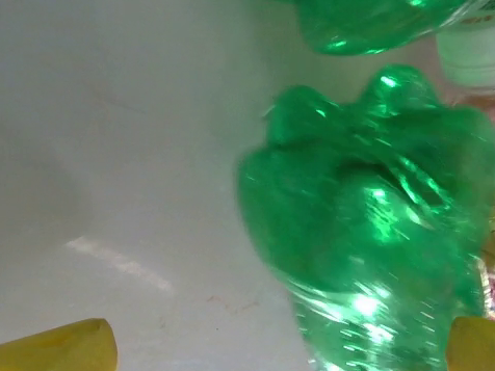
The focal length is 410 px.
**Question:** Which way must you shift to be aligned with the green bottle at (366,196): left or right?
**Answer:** It's right for the green bottle at (366,196).

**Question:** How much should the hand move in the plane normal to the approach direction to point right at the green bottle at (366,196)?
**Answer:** Go 0.8in right and 1.1in up.

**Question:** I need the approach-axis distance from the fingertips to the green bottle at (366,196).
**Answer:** 0.7in along the approach axis.

